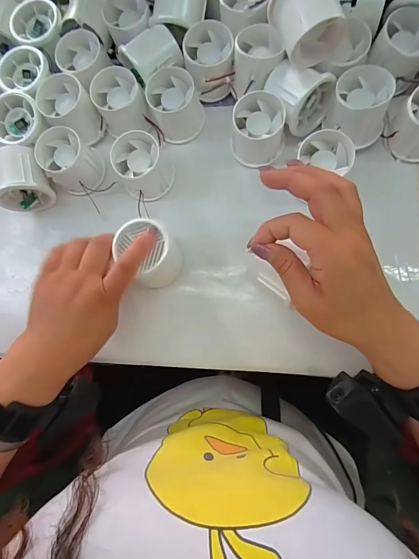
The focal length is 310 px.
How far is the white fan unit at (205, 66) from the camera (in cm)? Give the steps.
Edge pixels: (208, 19), (208, 103)
True span ≈ 9.0 cm
Span in the image = 103 - 19 = 84 px
Depth = focal length · true span / span in the image = 310 · 9.0 / 84 = 33.2 cm
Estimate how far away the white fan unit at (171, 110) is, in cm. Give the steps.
Edge pixels: (161, 69), (188, 142)
True span ≈ 8.4 cm
Span in the image = √((188 - 161)² + (142 - 69)²) = 78 px
Depth = focal length · true span / span in the image = 310 · 8.4 / 78 = 33.4 cm
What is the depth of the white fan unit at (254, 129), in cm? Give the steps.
Edge pixels: (258, 90), (258, 168)
True span ≈ 8.0 cm
Span in the image = 168 - 90 = 78 px
Depth = focal length · true span / span in the image = 310 · 8.0 / 78 = 31.8 cm
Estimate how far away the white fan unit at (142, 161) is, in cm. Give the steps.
Edge pixels: (122, 134), (161, 198)
True span ≈ 8.0 cm
Span in the image = √((161 - 122)² + (198 - 134)²) = 75 px
Depth = focal length · true span / span in the image = 310 · 8.0 / 75 = 33.1 cm
